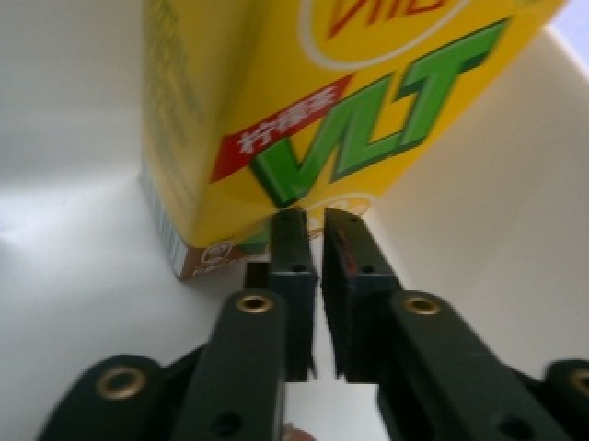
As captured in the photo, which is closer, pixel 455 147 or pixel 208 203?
pixel 208 203

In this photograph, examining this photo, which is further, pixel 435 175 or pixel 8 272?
pixel 435 175

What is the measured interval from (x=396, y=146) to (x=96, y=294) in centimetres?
8.9

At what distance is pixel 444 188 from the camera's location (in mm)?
123

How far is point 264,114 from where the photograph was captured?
0.065 metres

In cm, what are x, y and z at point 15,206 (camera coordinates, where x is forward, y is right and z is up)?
(11.0, -8.0, 0.4)

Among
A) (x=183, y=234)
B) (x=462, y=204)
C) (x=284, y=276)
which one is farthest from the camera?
(x=462, y=204)

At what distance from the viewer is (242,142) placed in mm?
69

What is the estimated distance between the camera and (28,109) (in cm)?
11.7

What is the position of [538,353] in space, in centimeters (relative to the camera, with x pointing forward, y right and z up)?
(10.6, 6.4, -3.5)

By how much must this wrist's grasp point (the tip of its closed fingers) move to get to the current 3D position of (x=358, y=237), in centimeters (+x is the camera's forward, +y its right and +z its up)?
(-2.7, 0.9, 0.2)

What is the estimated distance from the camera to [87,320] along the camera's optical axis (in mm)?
104

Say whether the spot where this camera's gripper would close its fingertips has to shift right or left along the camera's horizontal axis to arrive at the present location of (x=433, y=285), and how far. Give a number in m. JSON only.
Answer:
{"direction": "right", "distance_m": 0.042}

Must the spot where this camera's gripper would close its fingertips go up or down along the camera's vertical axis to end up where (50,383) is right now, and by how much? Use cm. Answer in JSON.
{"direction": "down", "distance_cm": 3.4}

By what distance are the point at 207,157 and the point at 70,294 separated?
0.213 feet

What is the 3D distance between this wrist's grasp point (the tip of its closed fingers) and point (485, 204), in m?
0.050

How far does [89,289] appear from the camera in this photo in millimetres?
108

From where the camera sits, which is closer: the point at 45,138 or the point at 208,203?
the point at 208,203

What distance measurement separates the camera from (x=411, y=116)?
87mm

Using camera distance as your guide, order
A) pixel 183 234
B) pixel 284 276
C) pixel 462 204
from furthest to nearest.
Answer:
pixel 462 204
pixel 183 234
pixel 284 276

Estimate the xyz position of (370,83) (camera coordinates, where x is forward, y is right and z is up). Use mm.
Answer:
(72, 14, 24)

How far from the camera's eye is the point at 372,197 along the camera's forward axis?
111 mm

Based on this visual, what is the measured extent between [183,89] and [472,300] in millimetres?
101

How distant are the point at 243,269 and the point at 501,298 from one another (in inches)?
2.87

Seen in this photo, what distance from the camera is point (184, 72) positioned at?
6.9 centimetres

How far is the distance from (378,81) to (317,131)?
14mm
